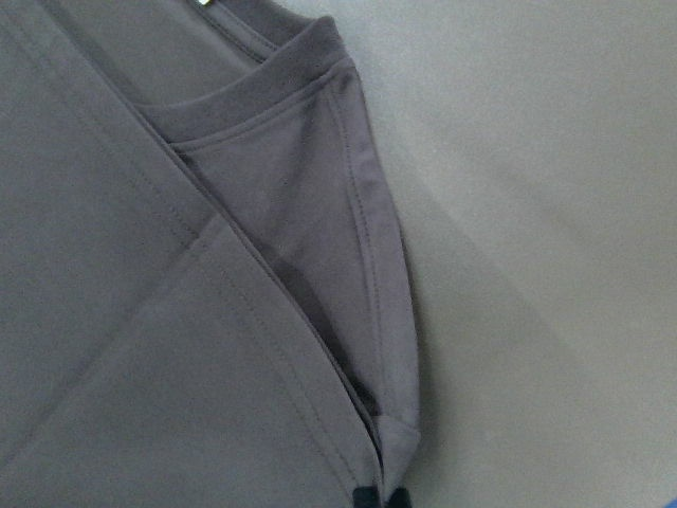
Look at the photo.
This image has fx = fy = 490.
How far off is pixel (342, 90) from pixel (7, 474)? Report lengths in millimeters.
My estimate is 229 millimeters.

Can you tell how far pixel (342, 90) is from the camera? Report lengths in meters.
Roughly 0.199 meters.

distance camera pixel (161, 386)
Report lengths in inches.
It's 8.4 inches away.

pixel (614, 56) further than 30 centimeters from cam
No

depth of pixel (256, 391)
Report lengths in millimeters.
Roughly 200 millimeters.

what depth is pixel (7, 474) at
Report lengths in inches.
Close to 8.8 inches.

